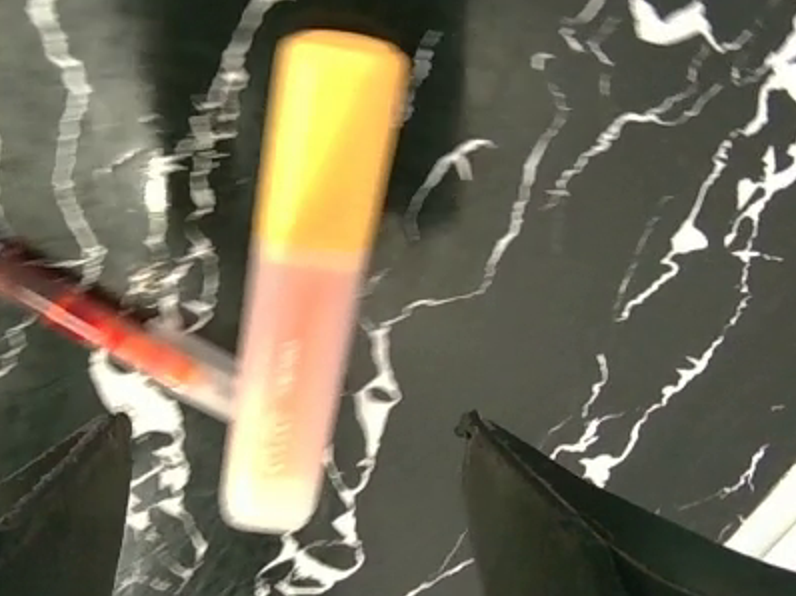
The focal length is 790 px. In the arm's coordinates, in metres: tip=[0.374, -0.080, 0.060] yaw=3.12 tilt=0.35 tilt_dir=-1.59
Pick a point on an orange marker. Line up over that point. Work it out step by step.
Orange marker: pixel (303, 287)
Where the gripper would land: (291, 358)
Gap right in the picture ≈ 0.003 m
Gap up in the picture ≈ 0.017 m
Picture right, in the arm's axes = (cos(yaw), sin(yaw)) = (cos(3.12), sin(3.12)) = (-1.000, 0.022)
Picture up, in the arm's axes = (-sin(yaw), cos(yaw)) = (-0.022, -1.000)
Move = gap right × picture right + gap up × picture up = 0.003 × (-1.000, 0.022) + 0.017 × (-0.022, -1.000) = (-0.003, -0.017) m
New position = tip + move = (0.374, -0.080) + (-0.003, -0.017) = (0.371, -0.097) m
Distance to move = √((-0.003)² + (-0.017)²) = 0.017 m
Lined up to begin with (within 0.02 m)? 0.017 < 0.02, so yes
